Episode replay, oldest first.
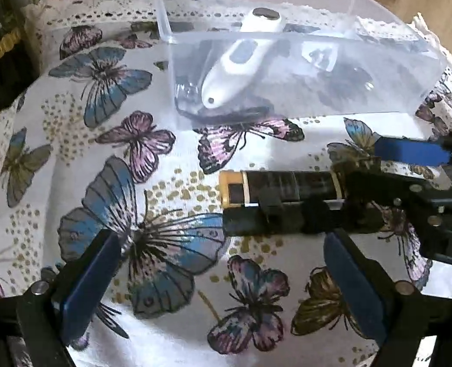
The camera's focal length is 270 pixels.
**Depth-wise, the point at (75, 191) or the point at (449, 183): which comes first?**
The point at (75, 191) is closer to the camera.

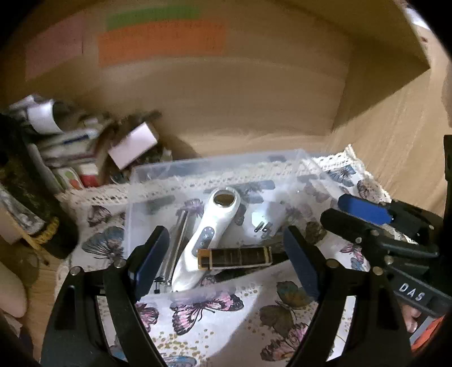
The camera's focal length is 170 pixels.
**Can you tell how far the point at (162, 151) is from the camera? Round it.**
It's 27 centimeters away.

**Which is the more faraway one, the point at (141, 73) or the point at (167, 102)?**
The point at (167, 102), it's more distant.

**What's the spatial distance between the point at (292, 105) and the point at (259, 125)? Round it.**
Best guess: 9 centimeters.

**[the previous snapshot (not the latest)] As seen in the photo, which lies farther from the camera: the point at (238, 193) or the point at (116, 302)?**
The point at (238, 193) is further.

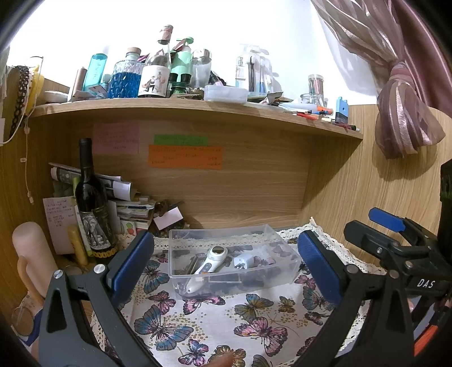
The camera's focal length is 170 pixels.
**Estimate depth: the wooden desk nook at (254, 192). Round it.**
Depth: 55 centimeters.

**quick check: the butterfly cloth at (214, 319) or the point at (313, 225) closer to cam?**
The butterfly cloth at (214, 319) is nearer the lens.

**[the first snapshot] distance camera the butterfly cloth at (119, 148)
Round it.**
It's about 16 centimeters away.

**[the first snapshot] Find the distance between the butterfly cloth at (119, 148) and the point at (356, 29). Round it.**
approx 32 centimeters

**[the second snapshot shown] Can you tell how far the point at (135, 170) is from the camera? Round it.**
Estimated at 20 centimeters.

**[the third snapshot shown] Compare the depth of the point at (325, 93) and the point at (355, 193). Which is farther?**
The point at (325, 93) is the farther one.

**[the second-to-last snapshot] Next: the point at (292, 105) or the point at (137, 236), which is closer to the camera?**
the point at (137, 236)

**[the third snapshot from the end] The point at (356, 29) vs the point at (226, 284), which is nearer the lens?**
The point at (226, 284) is nearer.

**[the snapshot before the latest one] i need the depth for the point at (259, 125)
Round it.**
The depth is 34 centimeters.

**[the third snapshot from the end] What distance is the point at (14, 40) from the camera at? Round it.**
15 centimeters or so.

